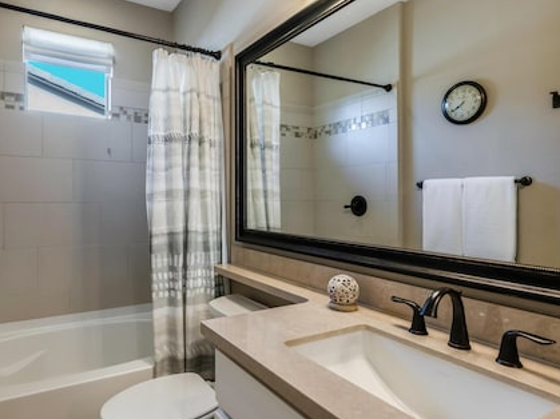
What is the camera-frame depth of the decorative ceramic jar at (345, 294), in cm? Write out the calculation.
Opposite edges: (343, 273), (343, 311)
True size parallel to the image plane: about 12.0 cm
Apparent size = 311 - 273 = 38 px
Focal length: about 350 px
Depth = focal length * true size / apparent size = 350 * 12.0 / 38 = 110.5 cm
